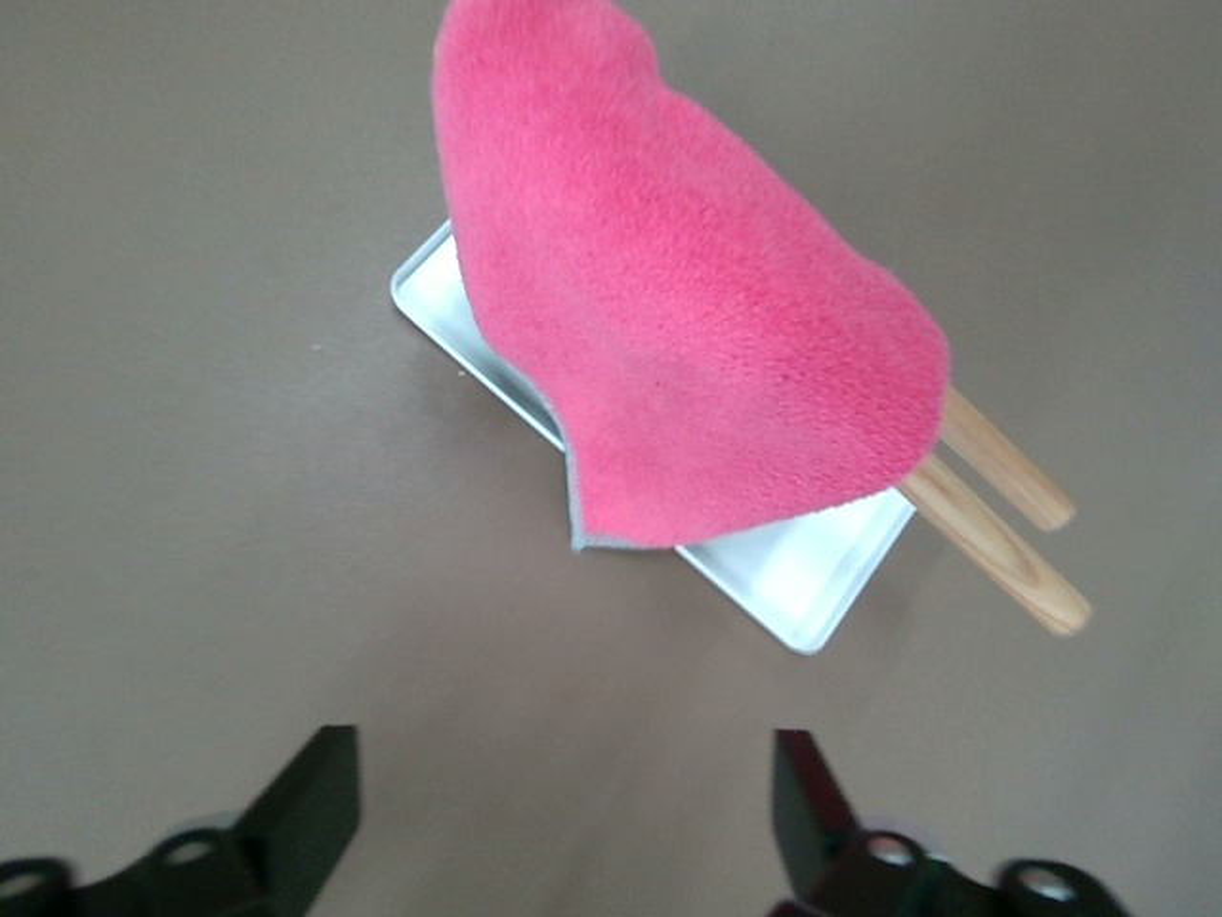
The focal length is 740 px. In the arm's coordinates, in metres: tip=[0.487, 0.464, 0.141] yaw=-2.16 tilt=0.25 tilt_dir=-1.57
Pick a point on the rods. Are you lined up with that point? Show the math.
Rods: pixel (993, 543)
Where the gripper would land: (520, 639)
Offset right in the image ~ 0.124 m
Offset up in the image ~ 0.041 m
Image right, in the arm's axes = (cos(yaw), sin(yaw)) = (cos(-2.16), sin(-2.16)) = (-0.556, -0.831)
Image up, in the arm's axes = (-sin(yaw), cos(yaw)) = (0.831, -0.556)
Move = offset right * image right + offset up * image up = 0.124 * (-0.556, -0.831) + 0.041 * (0.831, -0.556) = (-0.035, -0.126) m
Target = tip + move = (0.487, 0.464) + (-0.035, -0.126) = (0.452, 0.338) m
Distance to move = sqrt((-0.035)**2 + (-0.126)**2) = 0.131 m
Lined up (within 0.02 m)? 0.131 >= 0.02, so no
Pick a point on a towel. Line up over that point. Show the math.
Towel: pixel (671, 325)
Where the gripper would land: (520, 639)
Offset right in the image ~ 0.022 m
Offset up in the image ~ 0.092 m
Image right, in the arm's axes = (cos(yaw), sin(yaw)) = (cos(-2.16), sin(-2.16)) = (-0.556, -0.831)
Image up, in the arm's axes = (-sin(yaw), cos(yaw)) = (0.831, -0.556)
Move = offset right * image right + offset up * image up = 0.022 * (-0.556, -0.831) + 0.092 * (0.831, -0.556) = (0.064, -0.069) m
Target = tip + move = (0.487, 0.464) + (0.064, -0.069) = (0.551, 0.395) m
Distance to move = sqrt(0.064**2 + (-0.069)**2) = 0.094 m
Lined up before the move (within 0.02 m)? 0.094 >= 0.02, so no
